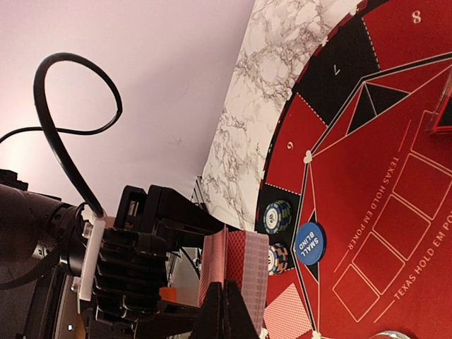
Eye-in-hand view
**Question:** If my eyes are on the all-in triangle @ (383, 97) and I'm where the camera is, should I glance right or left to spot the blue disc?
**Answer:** Left.

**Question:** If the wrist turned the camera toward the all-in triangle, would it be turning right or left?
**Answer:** Right.

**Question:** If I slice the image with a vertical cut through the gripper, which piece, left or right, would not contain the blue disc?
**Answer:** Left.

